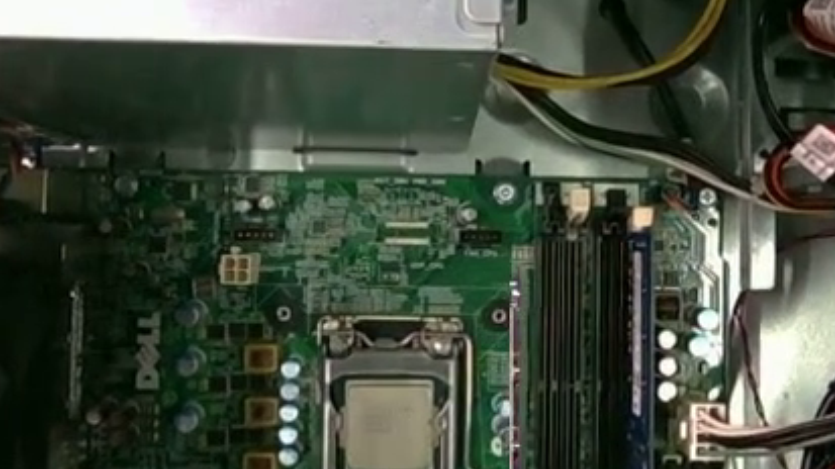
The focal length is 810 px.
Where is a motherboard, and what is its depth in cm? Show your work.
Location: (326, 366)
Edge pixels: (68, 416), (684, 428)
Size in the image = √((684 - 68)² + (428 - 416)²) = 616 px
Actual size ≈ 21.0 cm
Depth = focal length × actual size / size in the image = 810 × 21.0 / 616 = 27.6 cm
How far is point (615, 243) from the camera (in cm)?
27.8
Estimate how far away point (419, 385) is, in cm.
27.5
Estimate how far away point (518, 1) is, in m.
0.301
